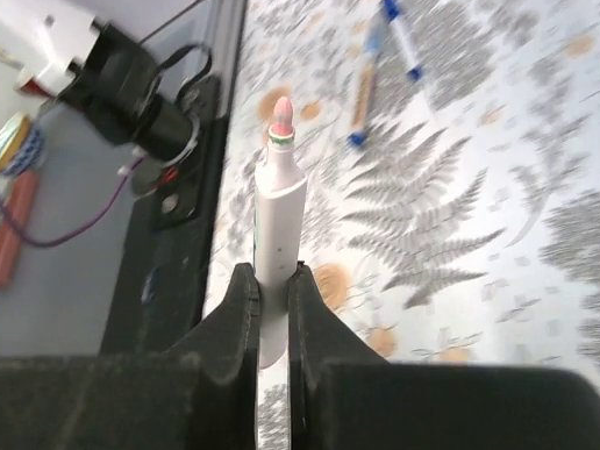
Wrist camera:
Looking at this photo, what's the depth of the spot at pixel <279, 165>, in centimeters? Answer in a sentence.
The distance between the lens and the spot at pixel <279, 165> is 9.9 cm.
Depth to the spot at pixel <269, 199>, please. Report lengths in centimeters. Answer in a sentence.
The depth of the spot at pixel <269, 199> is 10.4 cm.
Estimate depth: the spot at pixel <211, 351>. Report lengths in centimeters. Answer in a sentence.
Seen from the camera, the spot at pixel <211, 351> lies at a depth of 8.0 cm.
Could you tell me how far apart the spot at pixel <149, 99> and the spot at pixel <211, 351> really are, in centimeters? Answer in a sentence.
Going straight from the spot at pixel <149, 99> to the spot at pixel <211, 351> covers 39.6 cm.
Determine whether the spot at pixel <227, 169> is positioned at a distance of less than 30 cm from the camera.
no
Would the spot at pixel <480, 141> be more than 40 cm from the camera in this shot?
no
